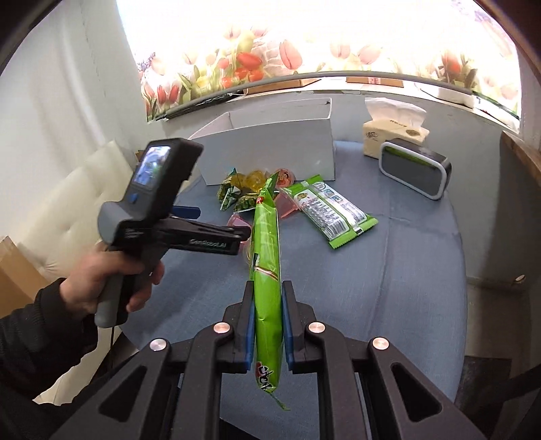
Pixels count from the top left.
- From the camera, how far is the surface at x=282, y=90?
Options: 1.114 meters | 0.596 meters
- 0.596 meters
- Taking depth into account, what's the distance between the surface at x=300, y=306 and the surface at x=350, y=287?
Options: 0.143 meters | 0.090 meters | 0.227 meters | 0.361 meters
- 0.143 meters
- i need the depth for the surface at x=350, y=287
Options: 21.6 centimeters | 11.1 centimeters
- 21.6 centimeters
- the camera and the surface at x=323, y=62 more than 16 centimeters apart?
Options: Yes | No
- Yes
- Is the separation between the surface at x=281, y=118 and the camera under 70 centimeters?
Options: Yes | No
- Yes
